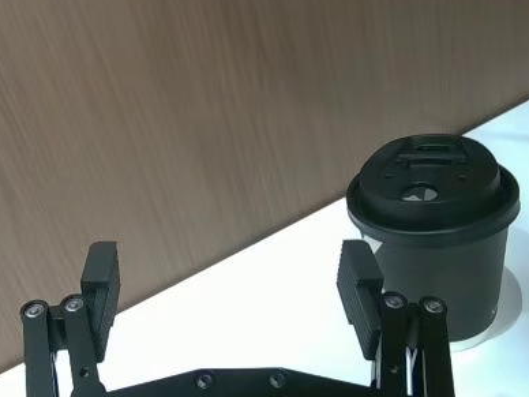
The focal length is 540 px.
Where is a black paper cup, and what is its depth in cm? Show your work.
Pixel: (434, 197)
Edge pixels: (366, 162), (502, 271)
Apparent span = sqrt((502 - 366)^2 + (271 - 162)^2) = 174 px
Real span ≈ 9.1 cm
Distance from the camera = focal length * real span / apparent span = 540 * 9.1 / 174 = 28.2 cm
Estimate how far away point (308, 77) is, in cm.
43.4
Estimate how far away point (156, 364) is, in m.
0.367
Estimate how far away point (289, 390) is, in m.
0.124
